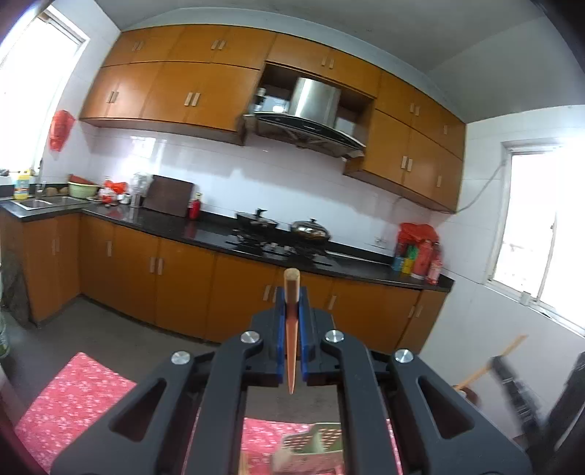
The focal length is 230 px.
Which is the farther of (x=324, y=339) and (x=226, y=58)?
(x=226, y=58)

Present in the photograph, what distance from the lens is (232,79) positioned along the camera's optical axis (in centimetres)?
127.4

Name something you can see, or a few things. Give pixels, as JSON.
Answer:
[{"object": "red flowered cloth", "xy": [73, 387]}, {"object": "wooden chopstick", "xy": [291, 347]}]

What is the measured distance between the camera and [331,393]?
124.3 cm

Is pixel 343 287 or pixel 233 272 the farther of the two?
pixel 343 287

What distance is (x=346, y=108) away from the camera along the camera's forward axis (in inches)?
70.01

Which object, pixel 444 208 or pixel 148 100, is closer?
pixel 148 100

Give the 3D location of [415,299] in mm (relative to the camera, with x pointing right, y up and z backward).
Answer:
(997, -488, -1573)

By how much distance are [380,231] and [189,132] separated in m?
1.93

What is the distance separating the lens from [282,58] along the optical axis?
4.215 feet

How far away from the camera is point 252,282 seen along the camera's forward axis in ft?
4.46

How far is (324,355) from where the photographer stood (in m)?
0.07

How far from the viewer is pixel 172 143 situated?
1.64 m

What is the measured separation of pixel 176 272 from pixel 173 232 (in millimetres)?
252

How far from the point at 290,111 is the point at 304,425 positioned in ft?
5.73

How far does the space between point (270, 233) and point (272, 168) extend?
23.32 inches

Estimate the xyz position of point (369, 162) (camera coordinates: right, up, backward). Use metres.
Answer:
(0.576, 0.565, -1.529)

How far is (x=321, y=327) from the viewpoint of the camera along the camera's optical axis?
86mm
